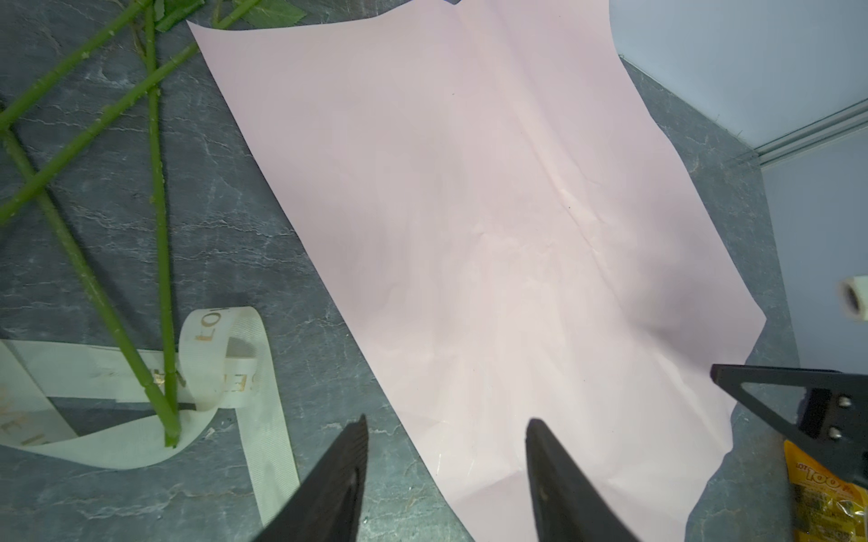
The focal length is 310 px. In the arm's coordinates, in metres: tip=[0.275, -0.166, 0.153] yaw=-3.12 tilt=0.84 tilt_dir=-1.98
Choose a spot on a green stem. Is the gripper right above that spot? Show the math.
Green stem: pixel (79, 142)
Going straight down, the gripper lands at: (352, 396)
Offset right in the picture ≈ -0.171 m
Offset up in the picture ≈ 0.143 m
Picture right, in the arm's axes = (cos(yaw), sin(yaw)) = (cos(-3.12), sin(-3.12)) = (-1.000, -0.022)
Picture up, in the arm's axes = (-sin(yaw), cos(yaw)) = (0.022, -1.000)
Move = offset right · picture right + offset up · picture up = -0.171 · (-1.000, -0.022) + 0.143 · (0.022, -1.000) = (0.174, -0.139) m
New position = tip + move = (0.275, -0.166) + (0.174, -0.139) = (0.449, -0.305) m
Distance to move = √(0.174² + (-0.139)²) = 0.223 m
Lined up (within 0.02 m)? 0.223 ≥ 0.02, so no
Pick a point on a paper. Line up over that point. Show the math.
Paper: pixel (471, 166)
Going straight down, the gripper lands at: (352, 396)
Offset right in the picture ≈ 0.099 m
Offset up in the picture ≈ 0.194 m
Picture right, in the arm's axes = (cos(yaw), sin(yaw)) = (cos(-3.12), sin(-3.12)) = (-1.000, -0.022)
Picture up, in the arm's axes = (-sin(yaw), cos(yaw)) = (0.022, -1.000)
Move = offset right · picture right + offset up · picture up = 0.099 · (-1.000, -0.022) + 0.194 · (0.022, -1.000) = (-0.095, -0.196) m
New position = tip + move = (0.275, -0.166) + (-0.095, -0.196) = (0.180, -0.362) m
Distance to move = √((-0.095)² + (-0.196)²) = 0.218 m
Lined up before moving (within 0.02 m)? 0.218 ≥ 0.02, so no
